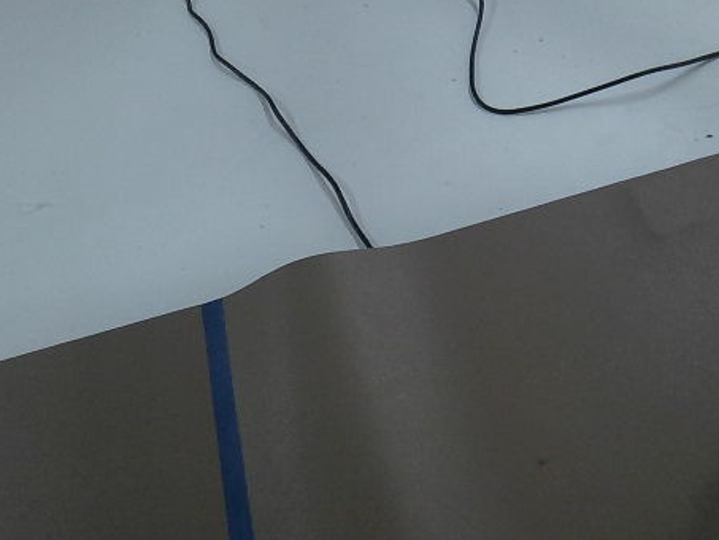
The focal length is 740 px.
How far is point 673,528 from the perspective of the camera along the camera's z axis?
0.837ft

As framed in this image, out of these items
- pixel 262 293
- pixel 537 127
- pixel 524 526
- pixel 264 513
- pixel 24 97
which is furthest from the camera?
pixel 24 97

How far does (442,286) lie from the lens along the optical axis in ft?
1.074

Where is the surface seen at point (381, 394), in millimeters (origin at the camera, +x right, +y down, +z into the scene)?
(9, 52, 305)

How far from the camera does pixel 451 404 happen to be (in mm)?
297

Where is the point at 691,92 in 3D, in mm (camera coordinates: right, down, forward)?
(226, -121, 494)

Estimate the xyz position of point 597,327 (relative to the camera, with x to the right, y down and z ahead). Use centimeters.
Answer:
(9.9, 2.4, 30.2)

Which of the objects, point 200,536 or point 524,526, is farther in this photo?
point 200,536

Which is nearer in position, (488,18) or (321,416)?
(321,416)

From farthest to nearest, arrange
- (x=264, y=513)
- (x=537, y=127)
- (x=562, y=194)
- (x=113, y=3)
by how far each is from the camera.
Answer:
(x=113, y=3) → (x=537, y=127) → (x=562, y=194) → (x=264, y=513)

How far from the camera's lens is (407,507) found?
278 millimetres

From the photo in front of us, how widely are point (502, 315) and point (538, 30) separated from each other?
1.054 feet

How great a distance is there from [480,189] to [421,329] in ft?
0.626

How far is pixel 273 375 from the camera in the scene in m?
0.321

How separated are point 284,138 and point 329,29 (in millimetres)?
117

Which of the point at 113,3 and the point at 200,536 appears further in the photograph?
the point at 113,3

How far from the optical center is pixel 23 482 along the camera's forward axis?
31.8 cm

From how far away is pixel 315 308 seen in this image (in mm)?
333

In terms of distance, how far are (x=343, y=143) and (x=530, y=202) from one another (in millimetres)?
143

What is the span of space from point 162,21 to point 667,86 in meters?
0.415

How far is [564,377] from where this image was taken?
0.293 meters

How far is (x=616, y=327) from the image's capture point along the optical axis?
0.984 feet

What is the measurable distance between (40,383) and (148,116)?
295 mm
